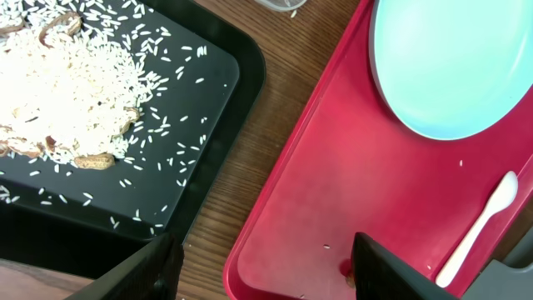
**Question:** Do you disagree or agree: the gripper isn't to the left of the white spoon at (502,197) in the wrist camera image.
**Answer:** Disagree

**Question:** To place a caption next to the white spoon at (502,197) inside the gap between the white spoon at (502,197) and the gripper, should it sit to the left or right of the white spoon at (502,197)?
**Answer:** Left

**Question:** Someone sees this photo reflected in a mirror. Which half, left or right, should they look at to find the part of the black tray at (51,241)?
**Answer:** Right

